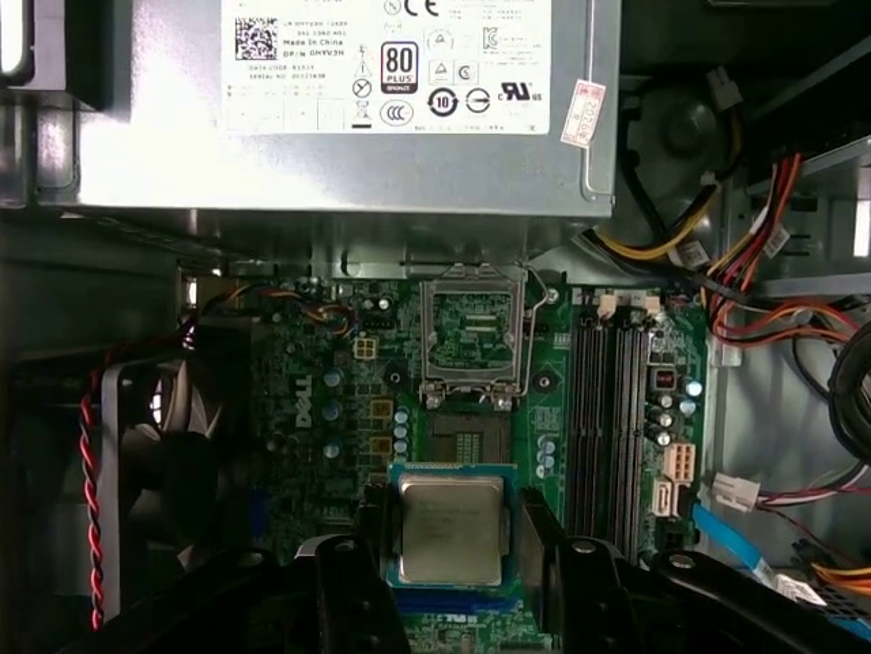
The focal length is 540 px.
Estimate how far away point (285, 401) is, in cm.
27.4
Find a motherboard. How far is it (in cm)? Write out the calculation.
Position in the image: (479, 384)
Edge pixels: (262, 454), (696, 465)
Size in the image = sqrt((696 - 262)^2 + (465 - 454)^2) = 434 px
Real size ≈ 21.5 cm
Depth = focal length * real size / size in the image = 540 * 21.5 / 434 = 26.8 cm
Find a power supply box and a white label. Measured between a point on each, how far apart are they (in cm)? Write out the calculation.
Power supply box: at (289, 105), depth ≈ 12.7 cm
White label: at (309, 67), depth ≈ 12.6 cm
Difference across the image ≈ 1.0 cm
Depth difference = 12.7 - 12.6 = 0.1 cm
Distance = sqrt(difference across the image^2 + depth difference^2) = sqrt(1.0^2 + 0.1^2) = 1.0 cm
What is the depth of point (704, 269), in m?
0.236
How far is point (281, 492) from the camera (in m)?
0.276
